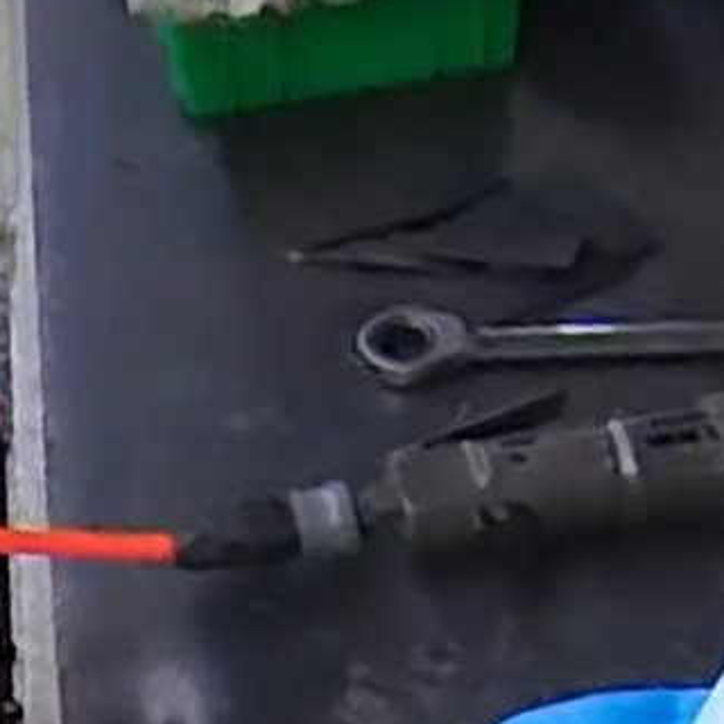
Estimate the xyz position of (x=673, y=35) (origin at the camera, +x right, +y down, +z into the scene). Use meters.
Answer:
(0.140, -0.147, 0.806)

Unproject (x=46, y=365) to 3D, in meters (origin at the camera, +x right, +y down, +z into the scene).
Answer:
(-0.127, 0.001, 0.687)

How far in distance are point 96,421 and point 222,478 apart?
54mm

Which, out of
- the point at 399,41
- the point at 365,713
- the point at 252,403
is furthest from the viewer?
the point at 399,41

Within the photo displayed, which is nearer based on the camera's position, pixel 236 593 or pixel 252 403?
pixel 236 593

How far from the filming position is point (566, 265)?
2.355ft

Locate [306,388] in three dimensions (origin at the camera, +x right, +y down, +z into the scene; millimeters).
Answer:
(-22, 10, 678)

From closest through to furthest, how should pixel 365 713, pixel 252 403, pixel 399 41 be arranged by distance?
pixel 365 713, pixel 252 403, pixel 399 41

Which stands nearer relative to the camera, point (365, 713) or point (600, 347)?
point (365, 713)

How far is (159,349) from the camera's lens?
2.228ft

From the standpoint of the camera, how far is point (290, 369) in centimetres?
68.4

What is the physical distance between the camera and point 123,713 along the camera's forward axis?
0.560 meters

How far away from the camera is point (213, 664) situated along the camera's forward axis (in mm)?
573

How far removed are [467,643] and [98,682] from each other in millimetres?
124

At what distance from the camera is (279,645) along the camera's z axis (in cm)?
57.5

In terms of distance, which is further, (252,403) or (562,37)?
(562,37)

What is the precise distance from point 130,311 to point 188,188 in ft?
0.264

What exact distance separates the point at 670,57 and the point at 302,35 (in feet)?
0.544

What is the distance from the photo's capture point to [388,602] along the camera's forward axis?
585 mm

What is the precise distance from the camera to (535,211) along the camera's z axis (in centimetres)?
72.5

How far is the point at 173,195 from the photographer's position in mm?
752

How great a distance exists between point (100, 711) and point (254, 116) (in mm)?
341

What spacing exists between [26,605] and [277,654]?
10.0 cm
